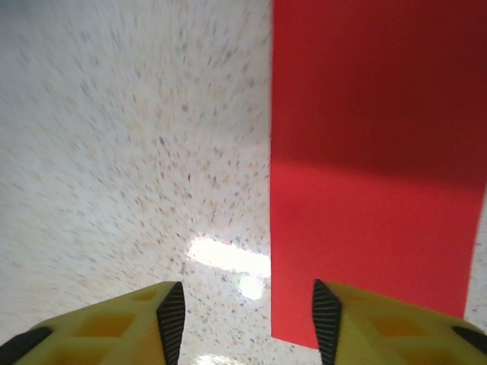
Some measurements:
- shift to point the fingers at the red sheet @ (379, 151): right 64 mm / up 23 mm
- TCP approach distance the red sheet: 70 mm
